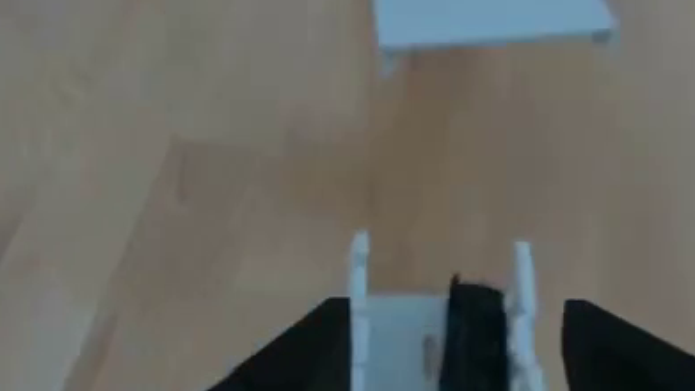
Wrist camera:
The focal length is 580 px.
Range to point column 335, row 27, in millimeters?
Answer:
273 millimeters
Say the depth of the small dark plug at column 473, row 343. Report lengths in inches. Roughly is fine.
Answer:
7 inches
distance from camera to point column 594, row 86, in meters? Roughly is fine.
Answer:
0.25 meters
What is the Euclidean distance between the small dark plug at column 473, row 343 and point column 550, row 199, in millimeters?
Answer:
74 millimeters
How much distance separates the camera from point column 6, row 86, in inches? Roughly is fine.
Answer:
10 inches
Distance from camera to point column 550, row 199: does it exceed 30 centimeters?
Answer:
no
